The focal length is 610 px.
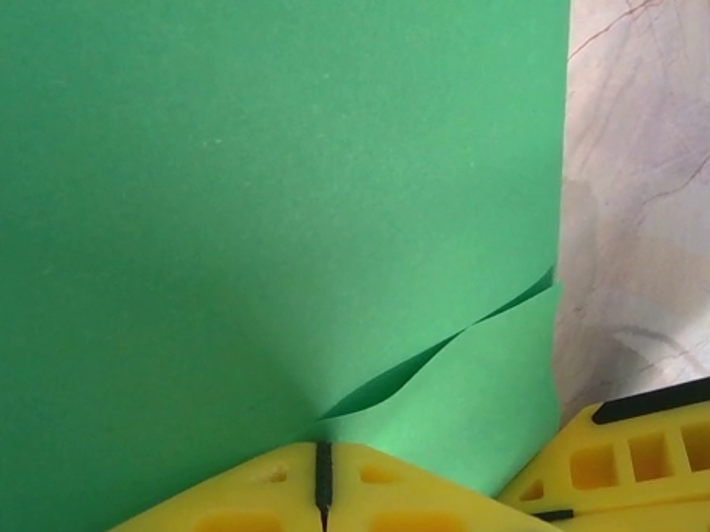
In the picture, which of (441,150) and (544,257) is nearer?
(441,150)

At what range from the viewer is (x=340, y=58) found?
69 millimetres

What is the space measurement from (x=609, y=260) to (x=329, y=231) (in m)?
0.08

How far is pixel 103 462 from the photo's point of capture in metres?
0.07

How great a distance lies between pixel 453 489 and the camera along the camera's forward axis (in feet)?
0.24

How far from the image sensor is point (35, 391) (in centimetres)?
6.1

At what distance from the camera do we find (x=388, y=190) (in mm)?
82

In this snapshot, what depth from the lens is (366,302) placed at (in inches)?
3.44

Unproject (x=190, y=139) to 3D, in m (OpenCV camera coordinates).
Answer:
(-0.017, -0.013, 0.061)

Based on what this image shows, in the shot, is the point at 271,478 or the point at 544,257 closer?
the point at 271,478

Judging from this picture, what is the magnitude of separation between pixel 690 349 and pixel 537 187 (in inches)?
4.96

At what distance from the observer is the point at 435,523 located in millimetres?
70

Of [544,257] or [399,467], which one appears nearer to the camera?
[399,467]

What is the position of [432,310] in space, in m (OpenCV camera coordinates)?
(0.012, 0.007, 0.098)

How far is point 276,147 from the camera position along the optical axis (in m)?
0.07

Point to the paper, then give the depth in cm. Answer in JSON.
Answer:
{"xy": [189, 151], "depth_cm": 6.1}

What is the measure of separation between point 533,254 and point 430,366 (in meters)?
0.03
